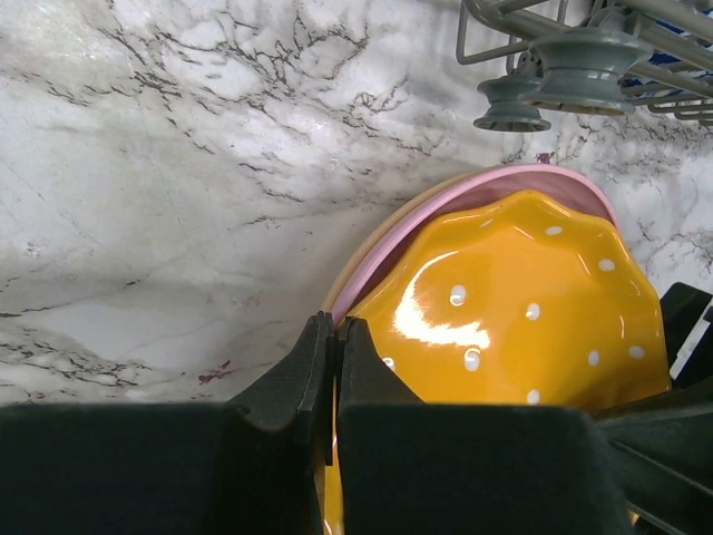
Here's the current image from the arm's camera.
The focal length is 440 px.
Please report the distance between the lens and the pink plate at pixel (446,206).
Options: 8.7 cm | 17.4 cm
17.4 cm
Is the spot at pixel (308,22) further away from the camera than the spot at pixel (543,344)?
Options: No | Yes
No
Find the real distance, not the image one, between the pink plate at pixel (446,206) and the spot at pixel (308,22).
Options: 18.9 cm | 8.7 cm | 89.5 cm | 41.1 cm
8.7 cm
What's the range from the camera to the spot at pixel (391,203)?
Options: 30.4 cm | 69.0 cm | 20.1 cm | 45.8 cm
20.1 cm
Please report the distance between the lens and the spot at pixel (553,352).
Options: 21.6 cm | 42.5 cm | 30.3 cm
21.6 cm
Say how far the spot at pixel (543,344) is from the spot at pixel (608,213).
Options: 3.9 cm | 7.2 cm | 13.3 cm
7.2 cm
